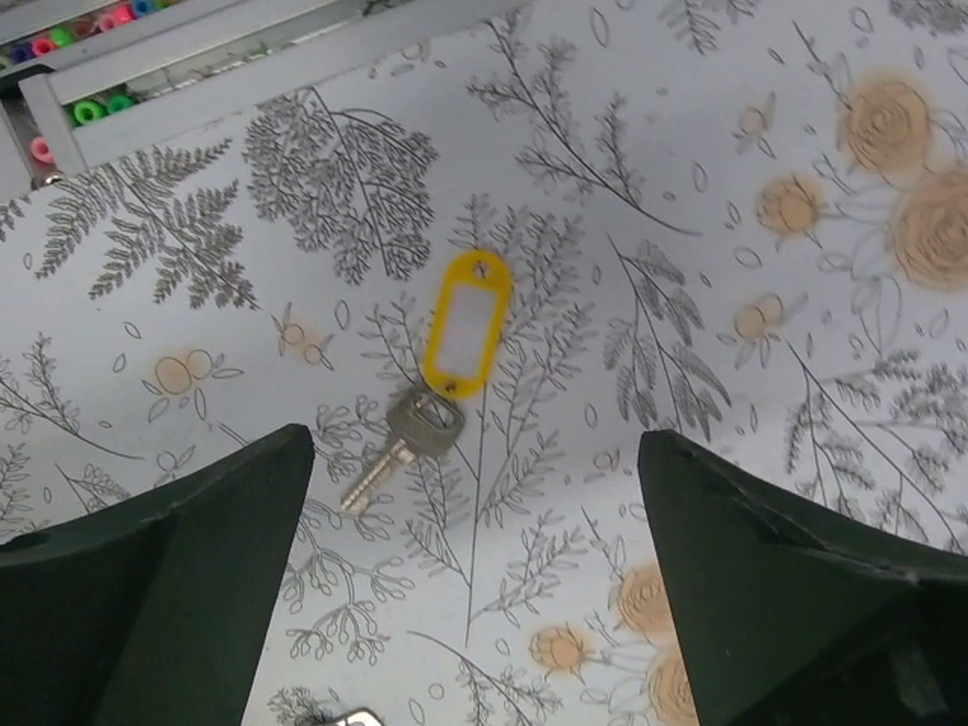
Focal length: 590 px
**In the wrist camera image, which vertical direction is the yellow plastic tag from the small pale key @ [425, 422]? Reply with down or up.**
Up.

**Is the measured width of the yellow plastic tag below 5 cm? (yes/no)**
Yes.

